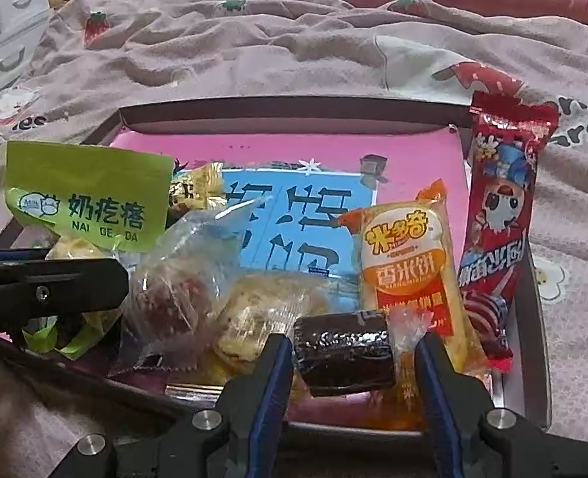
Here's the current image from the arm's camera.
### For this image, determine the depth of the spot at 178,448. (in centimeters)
approx. 7.0 cm

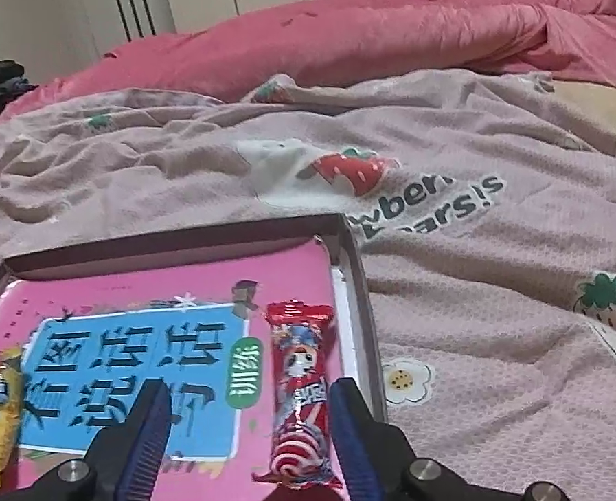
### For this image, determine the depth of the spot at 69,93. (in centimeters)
approx. 72.6 cm

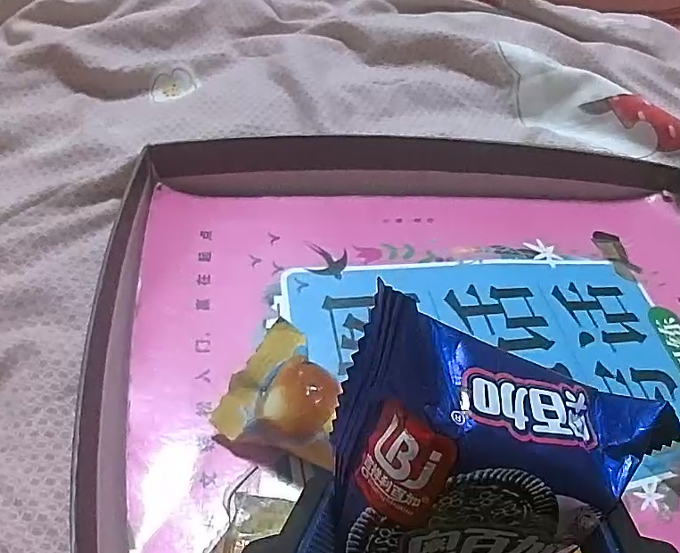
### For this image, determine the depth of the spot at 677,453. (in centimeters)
approx. 16.6 cm

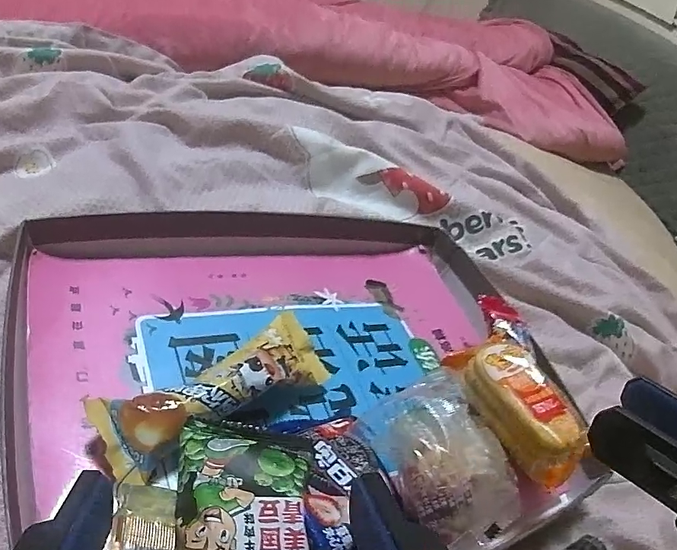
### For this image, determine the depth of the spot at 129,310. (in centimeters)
approx. 22.9 cm

